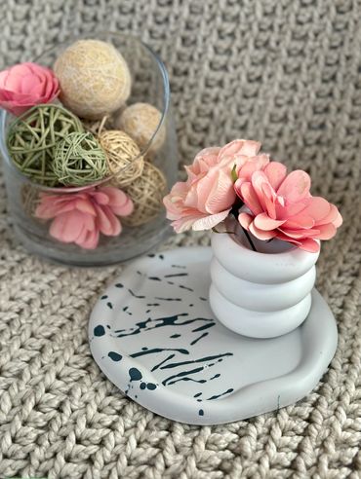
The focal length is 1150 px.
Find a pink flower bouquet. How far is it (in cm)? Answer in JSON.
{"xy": [252, 198], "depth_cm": 81.4}
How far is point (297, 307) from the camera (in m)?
0.86
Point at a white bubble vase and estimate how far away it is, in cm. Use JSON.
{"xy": [260, 284], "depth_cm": 82.7}
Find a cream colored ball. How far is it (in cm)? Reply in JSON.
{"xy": [93, 78], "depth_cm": 89.2}
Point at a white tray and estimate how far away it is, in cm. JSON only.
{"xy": [198, 347], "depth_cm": 86.4}
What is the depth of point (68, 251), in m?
0.94
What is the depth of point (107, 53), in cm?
90.5
